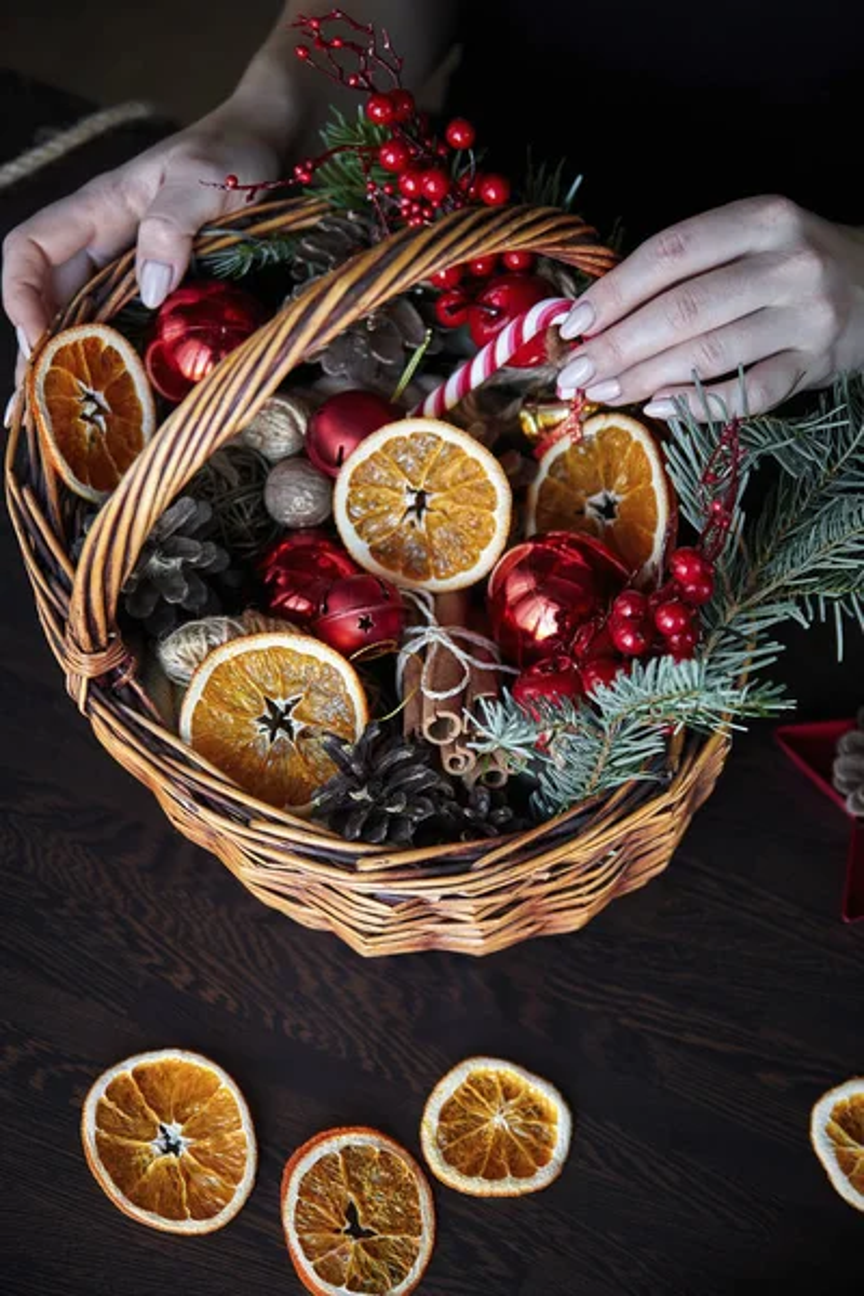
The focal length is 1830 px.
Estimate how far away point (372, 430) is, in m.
0.67
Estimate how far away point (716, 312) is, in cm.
62.2
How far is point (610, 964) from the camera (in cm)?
68.2
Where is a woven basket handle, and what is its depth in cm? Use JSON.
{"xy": [262, 376], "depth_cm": 58.3}
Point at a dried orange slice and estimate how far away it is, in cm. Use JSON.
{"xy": [171, 1141], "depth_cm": 64.8}
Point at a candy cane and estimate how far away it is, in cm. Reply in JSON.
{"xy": [493, 355], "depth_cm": 64.6}
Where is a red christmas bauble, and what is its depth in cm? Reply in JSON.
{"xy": [549, 592], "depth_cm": 62.8}
